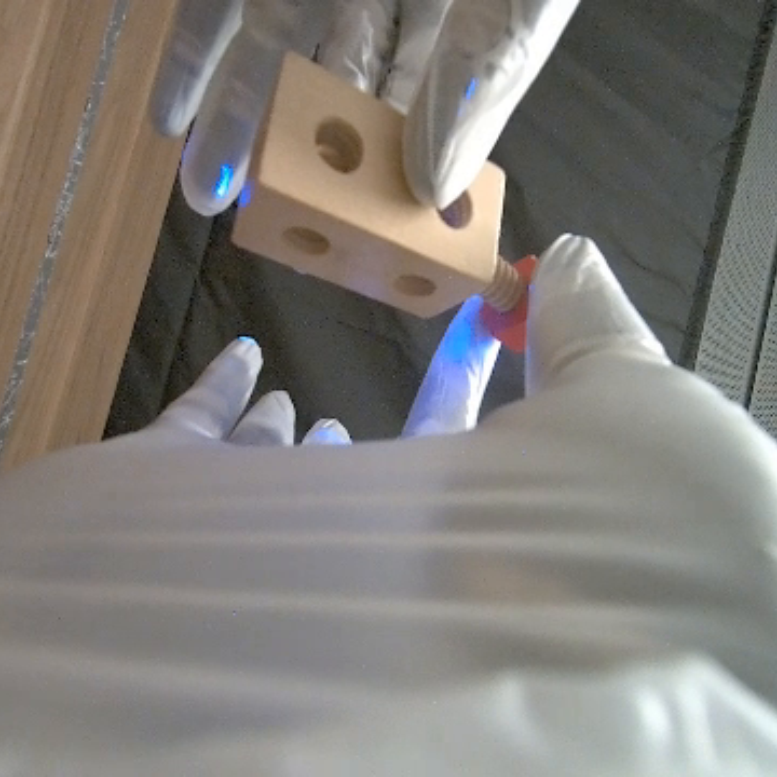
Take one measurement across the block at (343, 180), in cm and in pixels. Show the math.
Actual span ≈ 6.2 cm
Endpoints: (258, 148), (496, 240)
Span in pixels = √((496 - 258)² + (240 - 148)²) = 255 px
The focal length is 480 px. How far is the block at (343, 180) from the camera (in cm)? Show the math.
Distance = focal length × actual span / span in pixels = 480 × 6.2 / 255 = 11.7 cm
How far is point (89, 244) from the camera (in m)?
0.358
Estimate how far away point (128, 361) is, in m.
0.555
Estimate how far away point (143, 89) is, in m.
0.387
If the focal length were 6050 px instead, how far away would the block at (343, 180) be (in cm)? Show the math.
Distance = focal length × actual span / span in pixels = 6050 × 6.2 / 255 = 147.1 cm
